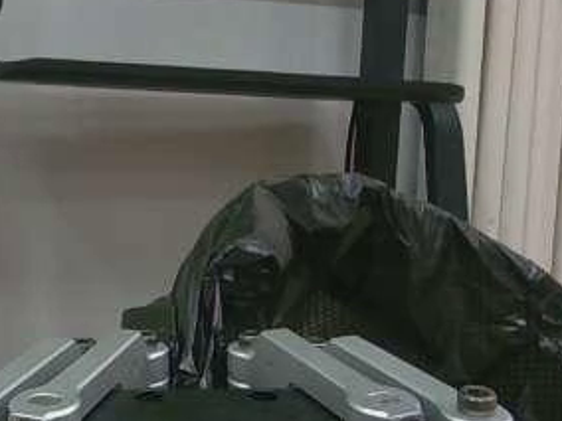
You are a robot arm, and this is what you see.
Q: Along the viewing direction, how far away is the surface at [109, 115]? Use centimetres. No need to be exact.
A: 96
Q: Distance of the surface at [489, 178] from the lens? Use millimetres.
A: 1034
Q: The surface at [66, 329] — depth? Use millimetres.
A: 981
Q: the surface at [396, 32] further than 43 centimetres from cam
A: Yes.
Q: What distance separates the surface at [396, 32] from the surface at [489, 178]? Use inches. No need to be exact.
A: 9
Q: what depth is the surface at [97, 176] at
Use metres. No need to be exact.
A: 0.97
